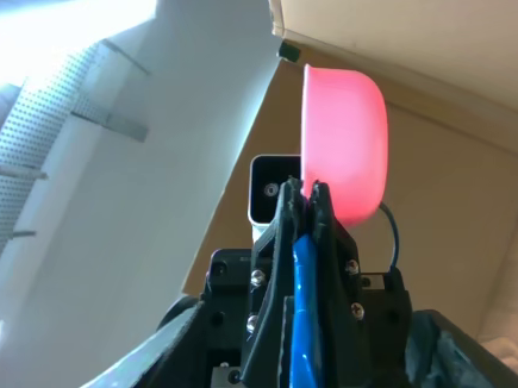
**Which side of the frame, left or right, is free of the pink scoop at [343, 100]?**
left

**Suppose scene points in front of the lens get negative z values. Which object's z is the maximum of the two, the pink scoop at [343, 100] or the blue handle at [306, 371]?**
the blue handle

